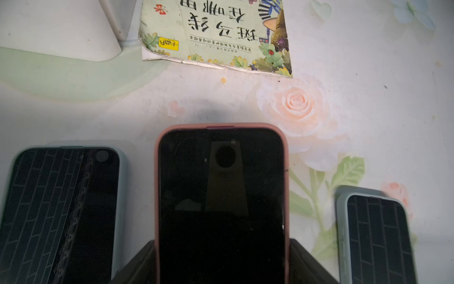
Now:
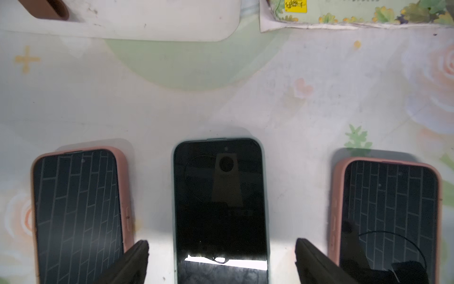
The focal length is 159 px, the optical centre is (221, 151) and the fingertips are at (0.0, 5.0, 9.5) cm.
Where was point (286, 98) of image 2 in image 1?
[160, 115]
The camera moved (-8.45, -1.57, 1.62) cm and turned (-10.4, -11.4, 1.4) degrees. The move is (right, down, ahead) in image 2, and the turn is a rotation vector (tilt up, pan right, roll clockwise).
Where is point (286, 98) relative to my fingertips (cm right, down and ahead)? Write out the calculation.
Same point in image 1: (160, 115)
Lens distortion: small
With the camera's turn undone = (160, 115) rotated by (10.4, 11.4, -1.4) degrees = (191, 87)
Parallax in x = 191 − 286 = -95 px
Pixels from centre = 191 − 221 = -30 px
Depth = (focal length × move right − pixels from centre × move ahead) ÷ parallax = (159 × (-8.45) − (-30) × 1.62) ÷ (-95) = (-1343.55 − (-48.6)) ÷ (-95) = -1294.95 ÷ (-95) = 13.6 cm
Right of the camera ≈ 5.6 cm
Down from the camera ≈ -4.3 cm
From the fingertips = (right, down, depth) − fingertips = (5.6, -4.3, 13.6) − (0.0, 5.0, 9.5) = (5.6, -9.3, 4.1) cm
Between the fingers? no
